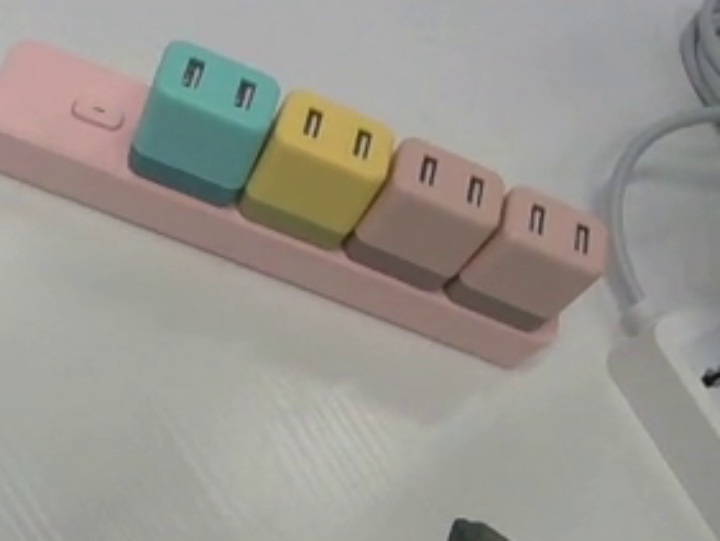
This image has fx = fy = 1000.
- Stitching this image onto the left end of a panorama, would the pink power strip sit nearer the stitch line than the far edge? Format: JSON
- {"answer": "no"}
- Which way do you tap the teal plug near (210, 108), right or left in this view, to open the gap between it and the pink power strip? Format: JSON
- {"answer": "right"}
- To move the teal plug farther from the frame's centre, would a left or right pan of the camera help? Format: JSON
- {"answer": "right"}
